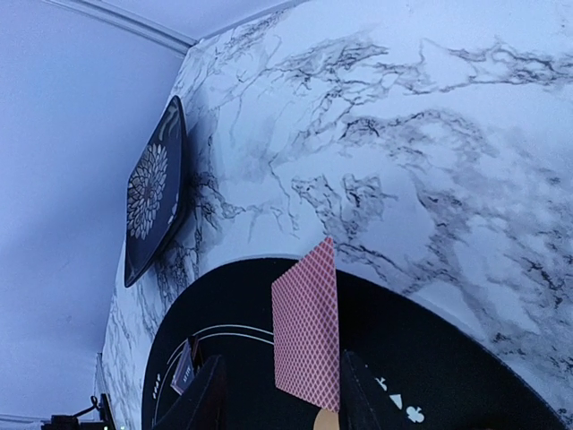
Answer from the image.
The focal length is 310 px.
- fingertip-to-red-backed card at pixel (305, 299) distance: 3.9 centimeters
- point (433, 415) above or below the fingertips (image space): below
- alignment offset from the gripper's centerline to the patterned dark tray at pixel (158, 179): left 16.3 centimeters, down 4.5 centimeters
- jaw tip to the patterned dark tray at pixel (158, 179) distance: 35.5 centimeters
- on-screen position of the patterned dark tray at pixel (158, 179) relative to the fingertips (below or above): above
